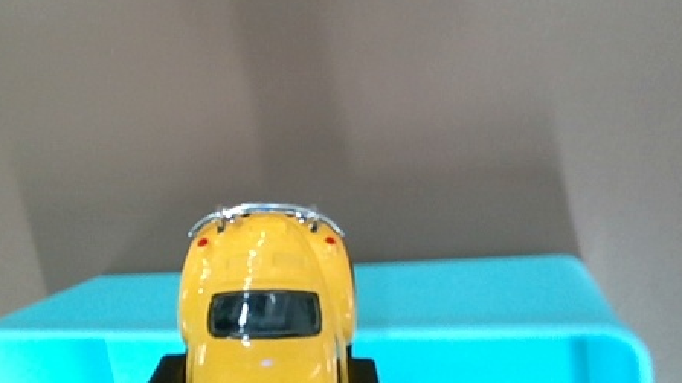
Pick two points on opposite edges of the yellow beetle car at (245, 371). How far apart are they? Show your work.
True span: about 4.0 cm
Edge pixels: (186, 371), (347, 371)
Apparent span = 347 - 186 = 161 px
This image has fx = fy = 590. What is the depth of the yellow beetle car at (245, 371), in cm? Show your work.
Distance = focal length * true span / apparent span = 590 * 4.0 / 161 = 14.7 cm
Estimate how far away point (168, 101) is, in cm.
34.7
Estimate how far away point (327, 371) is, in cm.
14.3
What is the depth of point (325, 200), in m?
0.330
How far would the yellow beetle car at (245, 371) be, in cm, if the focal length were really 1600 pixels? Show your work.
Distance = focal length * true span / apparent span = 1600 * 4.0 / 161 = 39.8 cm
